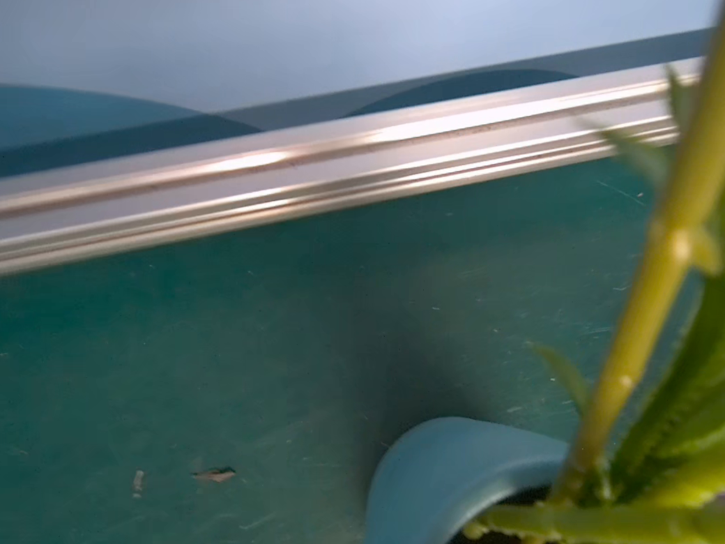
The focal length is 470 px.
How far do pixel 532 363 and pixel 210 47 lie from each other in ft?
0.780

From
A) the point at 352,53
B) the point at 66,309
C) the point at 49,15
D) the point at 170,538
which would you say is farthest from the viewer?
the point at 66,309

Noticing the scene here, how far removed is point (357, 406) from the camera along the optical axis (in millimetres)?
291

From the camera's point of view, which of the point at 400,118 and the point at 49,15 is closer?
the point at 49,15

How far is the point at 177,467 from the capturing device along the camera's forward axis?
0.292 metres

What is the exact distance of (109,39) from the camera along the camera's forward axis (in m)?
0.219

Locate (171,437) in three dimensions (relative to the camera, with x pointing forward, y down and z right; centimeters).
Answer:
(29.7, 9.5, -11.2)

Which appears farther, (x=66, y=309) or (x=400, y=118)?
(x=66, y=309)

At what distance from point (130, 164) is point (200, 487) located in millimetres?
172

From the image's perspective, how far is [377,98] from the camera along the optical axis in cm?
26.9

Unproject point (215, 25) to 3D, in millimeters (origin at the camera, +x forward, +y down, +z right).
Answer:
(219, -96, -59)

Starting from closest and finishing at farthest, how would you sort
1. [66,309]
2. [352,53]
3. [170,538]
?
1. [352,53]
2. [170,538]
3. [66,309]

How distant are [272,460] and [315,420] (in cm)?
3.3

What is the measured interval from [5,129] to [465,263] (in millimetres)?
250

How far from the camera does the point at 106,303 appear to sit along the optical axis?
12.67 inches

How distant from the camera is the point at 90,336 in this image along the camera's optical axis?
317 mm

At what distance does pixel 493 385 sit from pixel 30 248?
0.850 ft

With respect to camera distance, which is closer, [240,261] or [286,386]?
[286,386]

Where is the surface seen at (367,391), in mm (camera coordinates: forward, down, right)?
(293, 72, 5)

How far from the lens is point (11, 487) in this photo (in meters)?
0.298

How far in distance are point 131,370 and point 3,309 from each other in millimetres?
88

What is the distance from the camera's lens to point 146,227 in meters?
0.262

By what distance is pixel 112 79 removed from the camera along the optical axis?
0.781 ft
